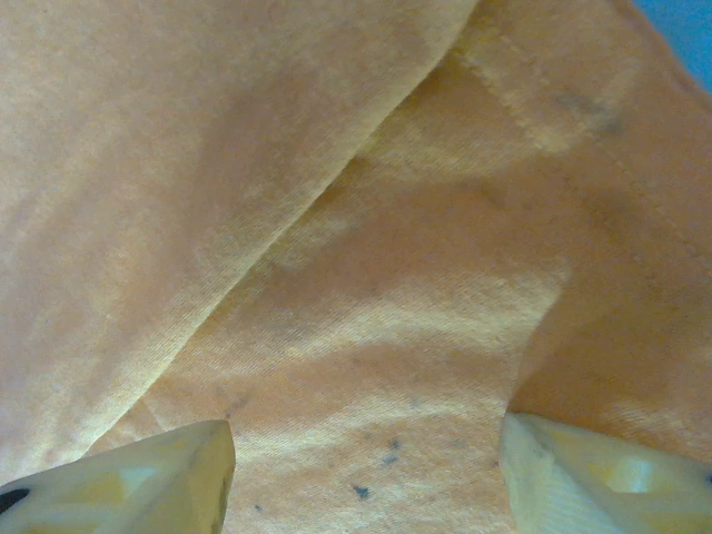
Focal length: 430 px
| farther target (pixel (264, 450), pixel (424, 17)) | pixel (264, 450) |
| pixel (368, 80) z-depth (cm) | 8.4 |
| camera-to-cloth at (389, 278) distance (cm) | 9.4 |
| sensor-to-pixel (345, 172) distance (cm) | 9.1 |
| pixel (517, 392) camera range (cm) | 9.0 |
